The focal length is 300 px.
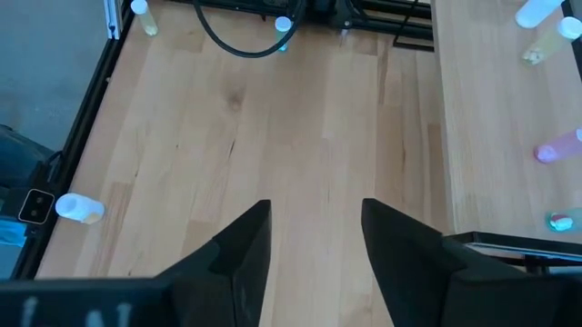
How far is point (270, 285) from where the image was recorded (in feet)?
1.383

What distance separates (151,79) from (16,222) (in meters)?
0.287

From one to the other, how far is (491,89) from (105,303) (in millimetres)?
462

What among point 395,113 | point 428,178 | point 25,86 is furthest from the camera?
point 25,86

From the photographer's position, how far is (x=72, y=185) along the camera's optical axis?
17.72 inches

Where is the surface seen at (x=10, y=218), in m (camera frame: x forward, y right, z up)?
(0.377, -0.364, -0.076)

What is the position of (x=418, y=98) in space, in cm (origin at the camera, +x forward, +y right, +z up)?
(54.2, 23.8, 11.5)

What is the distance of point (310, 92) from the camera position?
531mm

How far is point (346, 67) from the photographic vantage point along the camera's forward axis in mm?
553

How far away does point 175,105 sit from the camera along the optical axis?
50.5cm

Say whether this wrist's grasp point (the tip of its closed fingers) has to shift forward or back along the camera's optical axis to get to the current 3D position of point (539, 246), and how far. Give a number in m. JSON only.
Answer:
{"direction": "forward", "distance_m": 0.173}

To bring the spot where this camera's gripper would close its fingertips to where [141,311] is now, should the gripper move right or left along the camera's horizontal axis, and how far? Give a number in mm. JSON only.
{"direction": "left", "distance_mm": 28}

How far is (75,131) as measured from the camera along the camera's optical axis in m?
0.472

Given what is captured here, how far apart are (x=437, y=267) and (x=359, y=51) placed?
22.37 inches

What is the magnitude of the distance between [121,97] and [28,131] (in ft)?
3.961

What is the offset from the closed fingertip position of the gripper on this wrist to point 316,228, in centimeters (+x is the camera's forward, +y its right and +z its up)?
(34.3, 3.0, -8.7)

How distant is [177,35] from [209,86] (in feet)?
0.427

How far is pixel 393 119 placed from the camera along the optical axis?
52.4 centimetres

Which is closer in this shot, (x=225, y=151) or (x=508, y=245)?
(x=508, y=245)

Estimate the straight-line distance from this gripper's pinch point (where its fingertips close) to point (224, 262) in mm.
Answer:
54

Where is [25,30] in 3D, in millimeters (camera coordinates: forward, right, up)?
(1478, -1355, 662)

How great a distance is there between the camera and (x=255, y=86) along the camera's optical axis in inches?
20.75

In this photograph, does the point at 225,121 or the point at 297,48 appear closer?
the point at 225,121

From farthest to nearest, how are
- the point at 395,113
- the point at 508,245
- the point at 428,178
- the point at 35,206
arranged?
the point at 395,113 → the point at 428,178 → the point at 35,206 → the point at 508,245

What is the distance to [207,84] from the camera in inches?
20.55

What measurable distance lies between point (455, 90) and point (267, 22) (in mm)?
373
